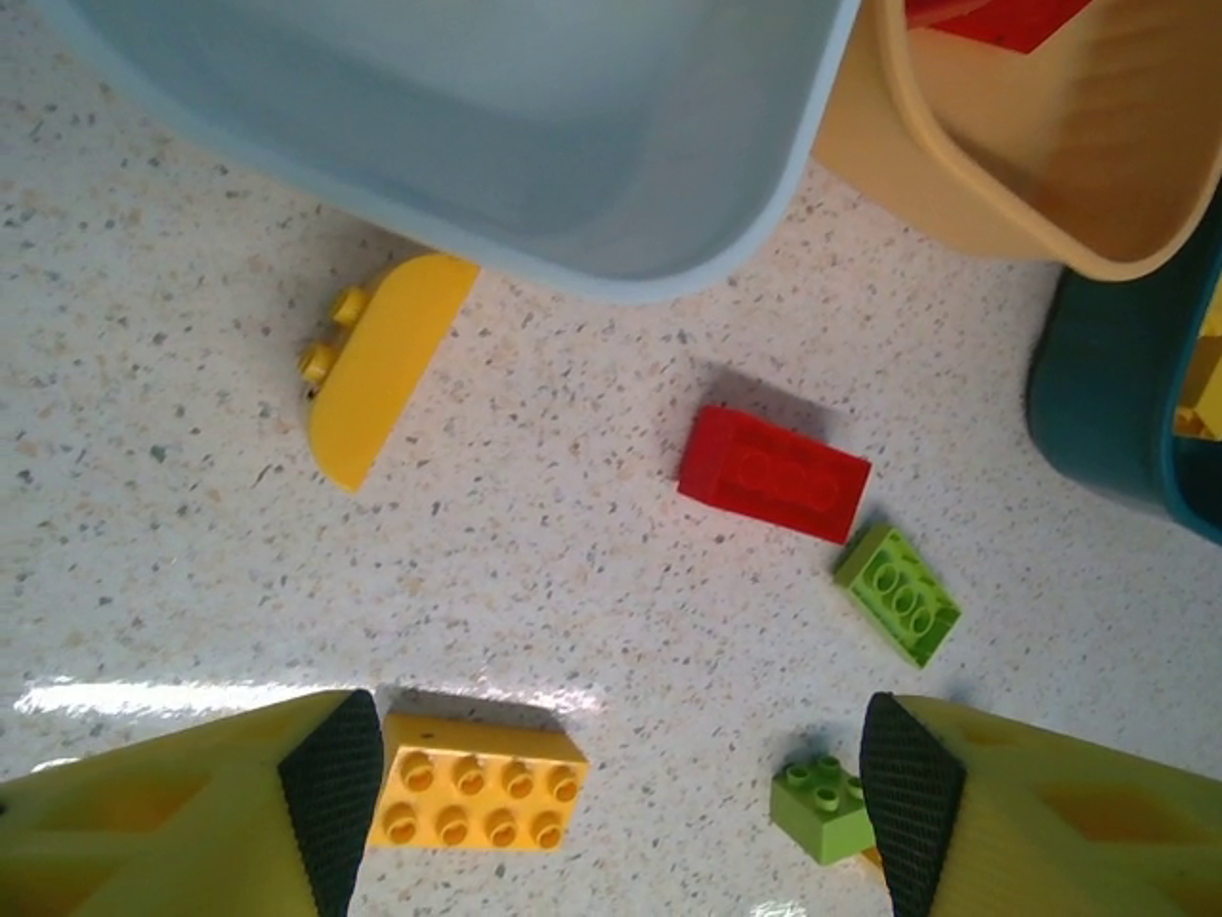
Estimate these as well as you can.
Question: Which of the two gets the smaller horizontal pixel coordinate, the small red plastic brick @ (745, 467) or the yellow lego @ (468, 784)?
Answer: the yellow lego

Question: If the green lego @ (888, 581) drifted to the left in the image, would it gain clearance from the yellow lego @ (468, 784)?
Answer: no

